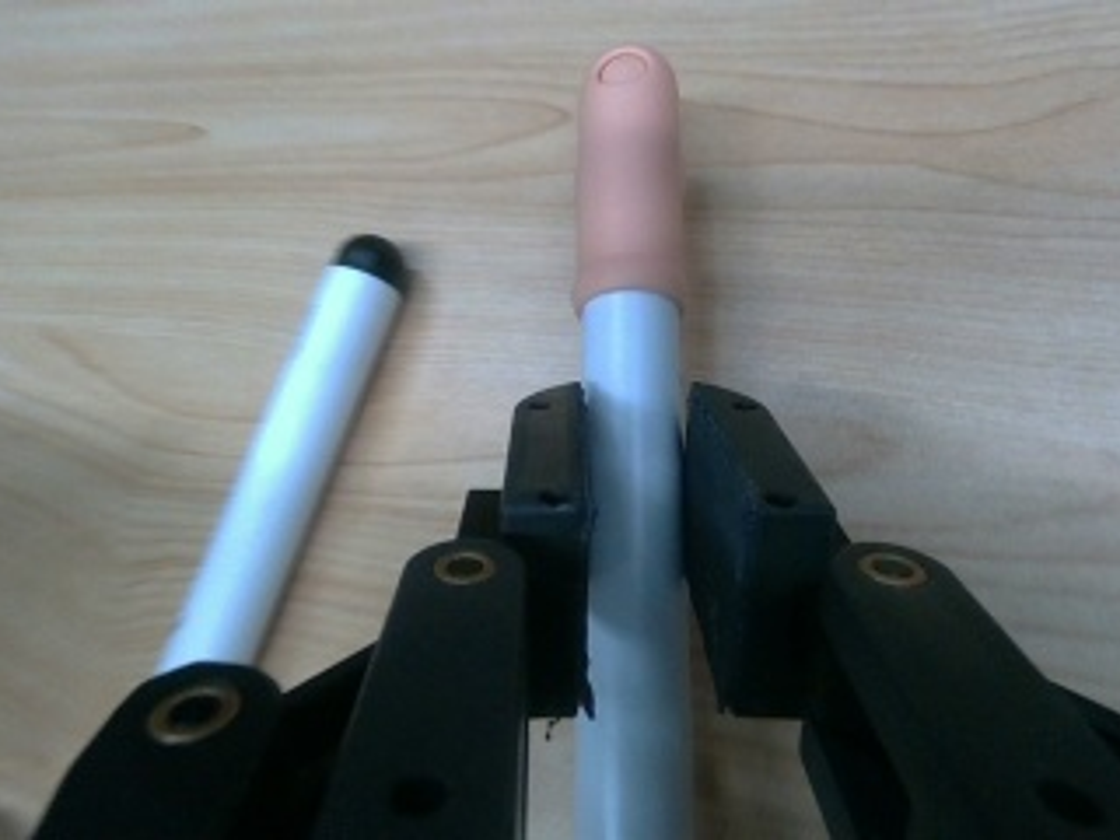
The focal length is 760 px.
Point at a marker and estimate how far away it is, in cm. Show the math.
Location: (316, 400)
Edges: (249, 446), (327, 478)
Size in pixels = sqrt((327 - 249)**2 + (478 - 446)**2) = 84 px
Real size ~ 1.5 cm
Depth = focal length * real size / size in pixels = 760 * 1.5 / 84 = 13.6 cm
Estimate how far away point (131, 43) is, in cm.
21.1
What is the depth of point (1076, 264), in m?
0.118
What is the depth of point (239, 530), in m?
0.133
